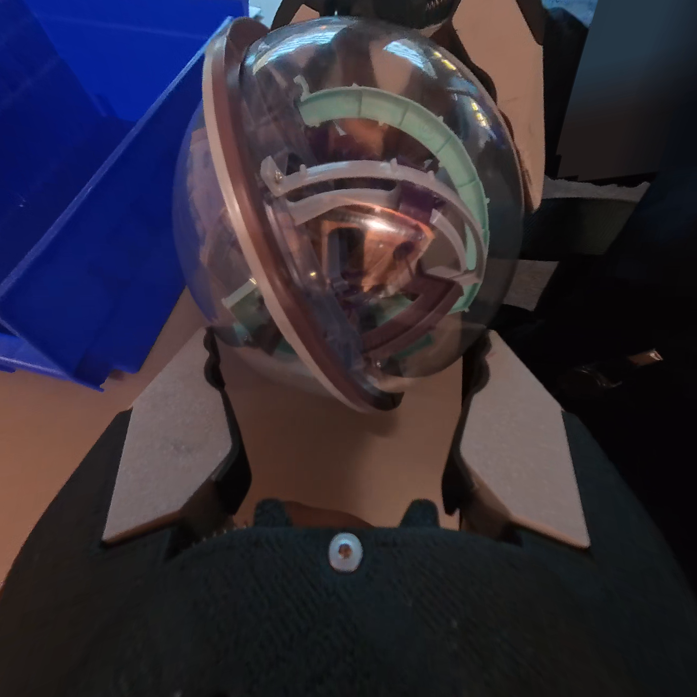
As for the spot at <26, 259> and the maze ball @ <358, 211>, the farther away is the spot at <26, 259>.
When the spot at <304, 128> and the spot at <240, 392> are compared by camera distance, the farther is the spot at <240, 392>.
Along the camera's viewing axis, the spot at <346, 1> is 14.8 centimetres out.
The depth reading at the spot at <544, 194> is 104.1 centimetres.
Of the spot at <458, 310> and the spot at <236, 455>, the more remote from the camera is the spot at <458, 310>.
